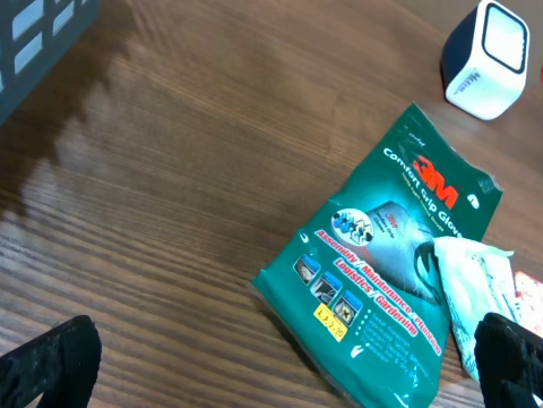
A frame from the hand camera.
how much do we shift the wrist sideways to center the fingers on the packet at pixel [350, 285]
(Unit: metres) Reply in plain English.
Maybe 0.039 meters right.
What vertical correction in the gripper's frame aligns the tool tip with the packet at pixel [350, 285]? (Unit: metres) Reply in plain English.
Move 0.076 meters down.
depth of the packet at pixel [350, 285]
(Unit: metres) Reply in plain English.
0.233 meters, roughly.
